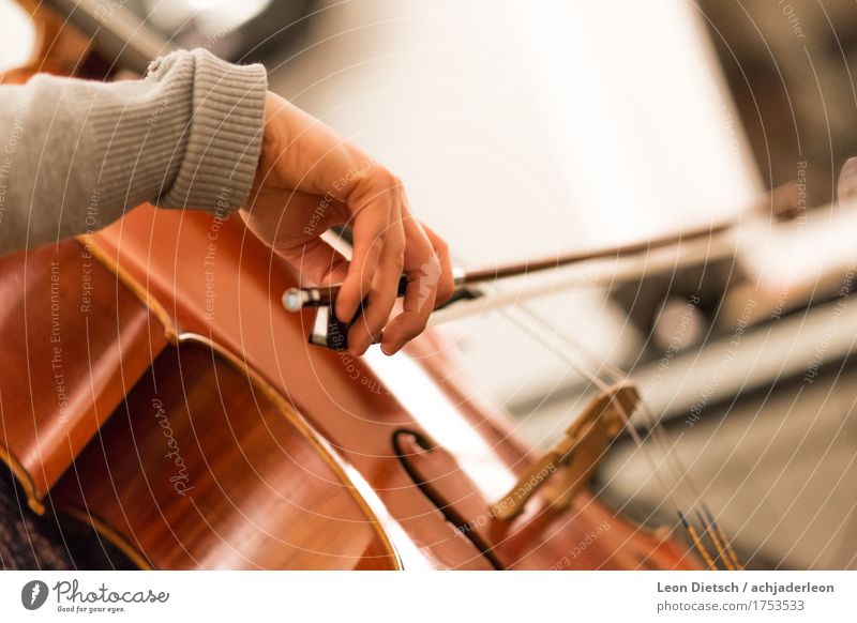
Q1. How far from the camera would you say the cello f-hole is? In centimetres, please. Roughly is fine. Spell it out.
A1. Fifty-four centimetres

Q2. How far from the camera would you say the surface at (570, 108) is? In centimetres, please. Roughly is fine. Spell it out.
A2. Seventy-two centimetres

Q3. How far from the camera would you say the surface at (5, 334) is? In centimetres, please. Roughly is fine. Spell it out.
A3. Fifty-three centimetres

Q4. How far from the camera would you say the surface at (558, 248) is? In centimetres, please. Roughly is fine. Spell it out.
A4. Sixty-five centimetres

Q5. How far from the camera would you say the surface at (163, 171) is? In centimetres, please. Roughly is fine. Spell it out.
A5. Forty-eight centimetres

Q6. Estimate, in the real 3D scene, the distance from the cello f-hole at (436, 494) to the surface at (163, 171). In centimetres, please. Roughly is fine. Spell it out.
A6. Twenty-four centimetres

